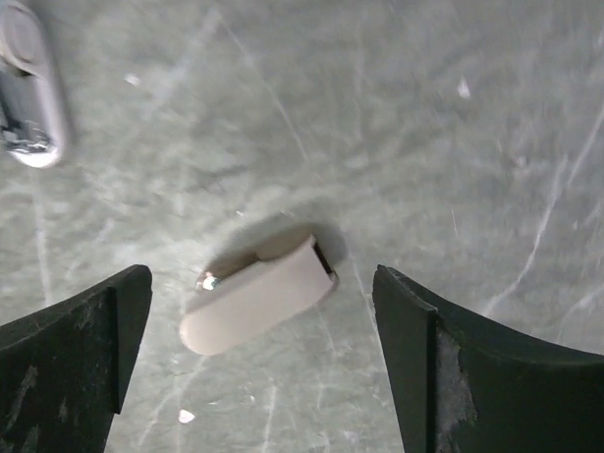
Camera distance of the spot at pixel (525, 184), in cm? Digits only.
17.8
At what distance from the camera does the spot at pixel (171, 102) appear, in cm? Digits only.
17.8
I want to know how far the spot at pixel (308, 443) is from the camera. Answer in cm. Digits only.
23.7
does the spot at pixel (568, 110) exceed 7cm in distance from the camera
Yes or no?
yes
